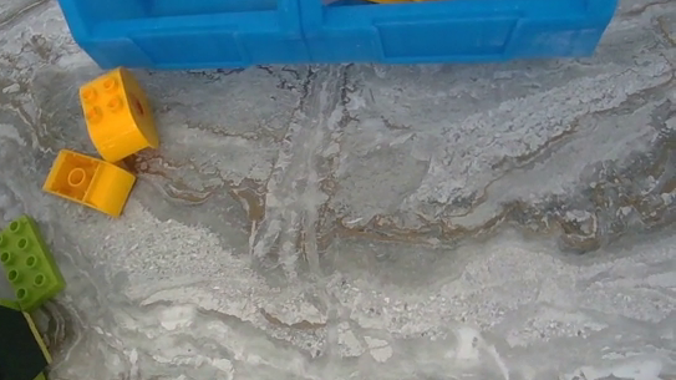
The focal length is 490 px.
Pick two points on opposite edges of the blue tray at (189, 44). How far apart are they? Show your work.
Real size ≈ 29.4 cm
Opposite edges: (62, 8), (615, 8)
Size in the image = 615 − 62 = 553 px
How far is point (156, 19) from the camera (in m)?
0.296
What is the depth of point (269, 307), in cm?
29.2
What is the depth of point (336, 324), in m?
0.279
